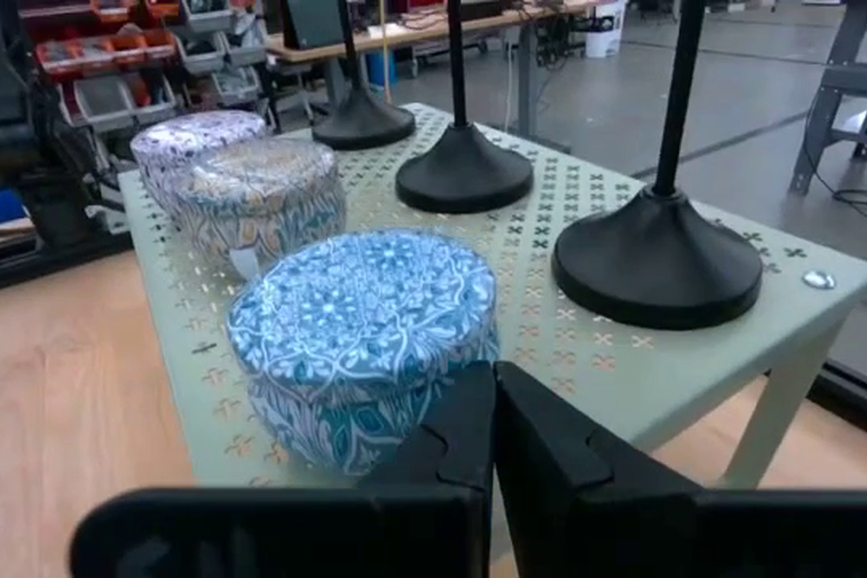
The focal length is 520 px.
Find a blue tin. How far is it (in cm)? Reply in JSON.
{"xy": [363, 345], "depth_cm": 9.9}
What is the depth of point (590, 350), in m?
0.150
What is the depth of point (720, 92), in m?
3.727
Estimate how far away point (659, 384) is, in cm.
13.7
